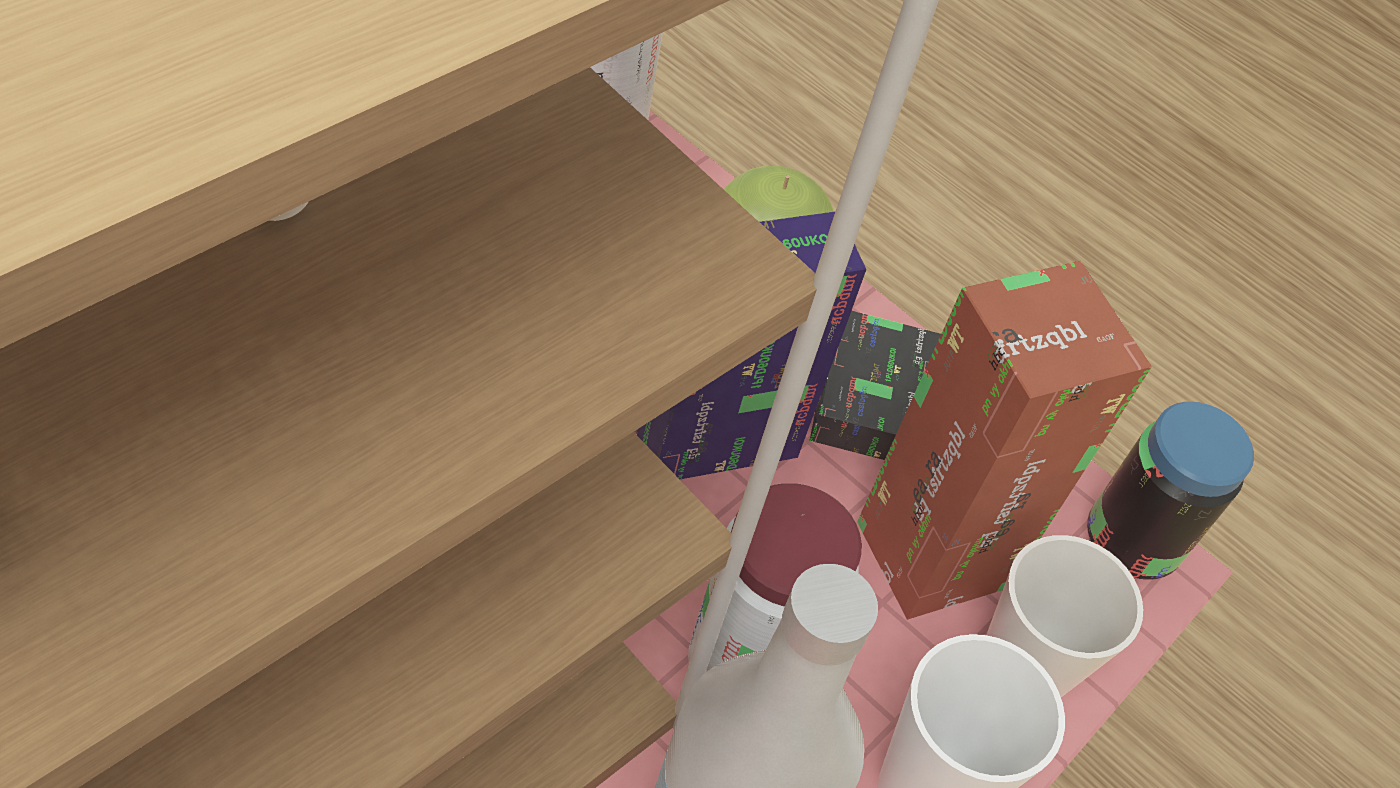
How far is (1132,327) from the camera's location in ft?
6.58

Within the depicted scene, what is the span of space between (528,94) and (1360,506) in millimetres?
1800

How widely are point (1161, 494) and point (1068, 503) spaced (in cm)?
9.7

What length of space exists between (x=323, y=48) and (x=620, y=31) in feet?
0.21

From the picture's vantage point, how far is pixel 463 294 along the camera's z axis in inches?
19.03

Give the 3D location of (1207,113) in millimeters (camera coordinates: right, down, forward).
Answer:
(772, -427, 2290)

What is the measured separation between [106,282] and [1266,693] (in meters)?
1.66

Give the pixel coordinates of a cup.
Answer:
(1068, 607)

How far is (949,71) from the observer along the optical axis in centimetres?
225.8

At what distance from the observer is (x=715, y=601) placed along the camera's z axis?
68.3cm

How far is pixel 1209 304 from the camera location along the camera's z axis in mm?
2052

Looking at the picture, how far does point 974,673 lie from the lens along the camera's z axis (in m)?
0.75

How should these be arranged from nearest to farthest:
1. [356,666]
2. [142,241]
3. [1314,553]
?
[142,241], [356,666], [1314,553]

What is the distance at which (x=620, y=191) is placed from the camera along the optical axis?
1.707 feet

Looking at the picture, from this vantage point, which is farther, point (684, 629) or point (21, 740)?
point (684, 629)

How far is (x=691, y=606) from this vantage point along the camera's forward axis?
84.1cm

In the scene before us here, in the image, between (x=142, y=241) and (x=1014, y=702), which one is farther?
(x=1014, y=702)

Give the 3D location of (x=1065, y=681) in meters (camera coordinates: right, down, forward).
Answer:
(0.192, 0.151, 0.790)
